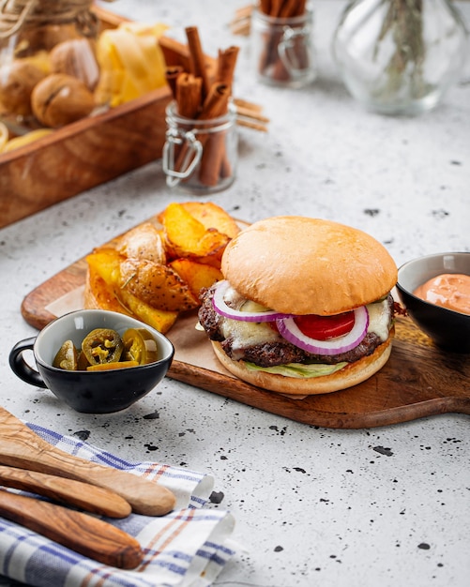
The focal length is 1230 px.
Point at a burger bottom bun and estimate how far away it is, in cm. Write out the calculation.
Pixel: (310, 383)
Endpoints: (234, 374), (382, 367)
Size in the image = sqrt((382 - 234)^2 + (374 - 367)^2) = 148 px
Real size ≈ 9.2 cm
Depth = focal length * real size / size in the image = 1230 * 9.2 / 148 = 76.5 cm
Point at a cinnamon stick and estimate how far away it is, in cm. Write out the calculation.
Pixel: (216, 139)
Endpoints: (211, 186), (218, 83)
Size in the image = sqrt((218 - 211)^2 + (186 - 83)^2) = 103 px
Real size ≈ 8.4 cm
Depth = focal length * real size / size in the image = 1230 * 8.4 / 103 = 100.3 cm
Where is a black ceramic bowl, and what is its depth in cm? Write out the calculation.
Pixel: (83, 381)
Endpoints: (9, 354), (165, 373)
Size in the image = sqrt((165 - 9)^2 + (373 - 354)^2) = 157 px
Real size ≈ 9.3 cm
Depth = focal length * real size / size in the image = 1230 * 9.3 / 157 = 72.9 cm
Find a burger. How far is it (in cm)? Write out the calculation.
Pixel: (301, 306)
Endpoints: (198, 315), (391, 298)
Size in the image = sqrt((391 - 198)^2 + (315 - 298)^2) = 194 px
Real size ≈ 11.9 cm
Depth = focal length * real size / size in the image = 1230 * 11.9 / 194 = 75.4 cm
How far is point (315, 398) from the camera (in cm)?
76.3
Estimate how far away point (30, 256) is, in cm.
94.2
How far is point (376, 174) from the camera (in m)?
1.070
